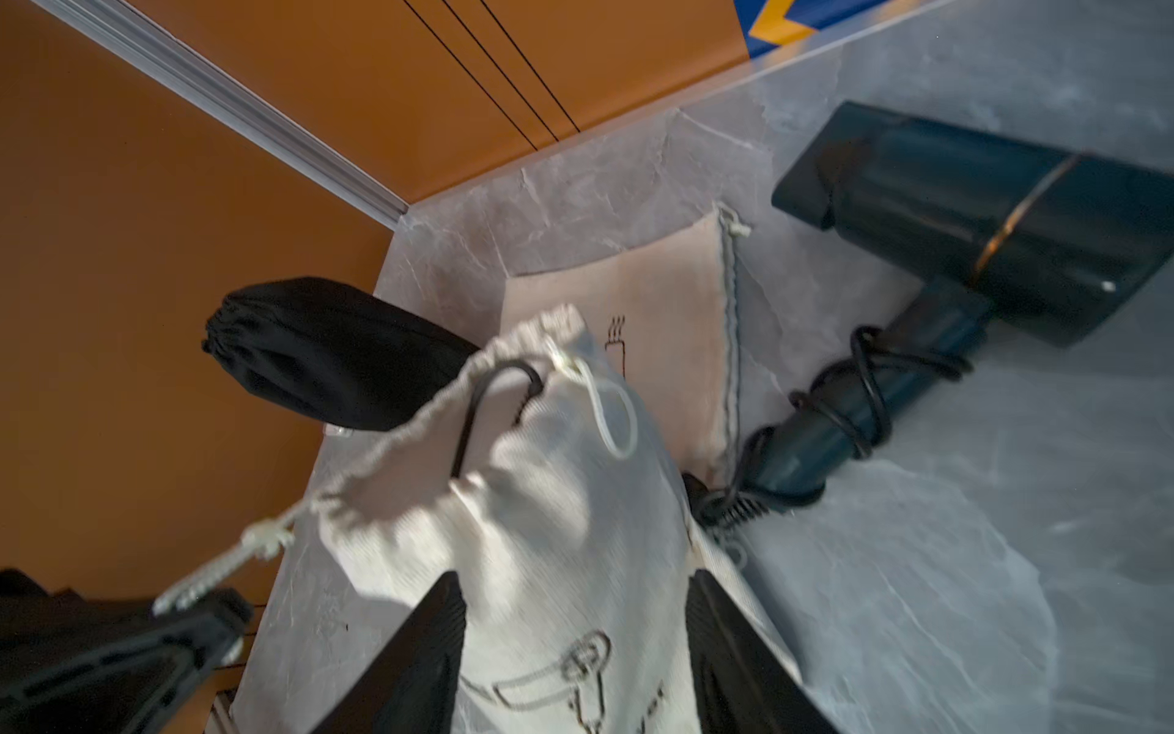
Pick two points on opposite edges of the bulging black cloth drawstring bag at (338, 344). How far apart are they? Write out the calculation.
True size ≈ 12.3 cm
Edges: (309, 416), (361, 291)
Size in pixels = √((361 − 309)² + (416 − 291)²) = 135 px
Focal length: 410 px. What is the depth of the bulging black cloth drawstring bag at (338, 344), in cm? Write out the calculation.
Depth = focal length × true size / size in pixels = 410 × 12.3 / 135 = 37.4 cm
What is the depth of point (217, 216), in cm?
56.8
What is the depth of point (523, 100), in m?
0.487
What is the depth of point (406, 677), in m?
0.067
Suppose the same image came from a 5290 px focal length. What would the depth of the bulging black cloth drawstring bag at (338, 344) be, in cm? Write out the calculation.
Depth = focal length × true size / size in pixels = 5290 × 12.3 / 135 = 482.0 cm
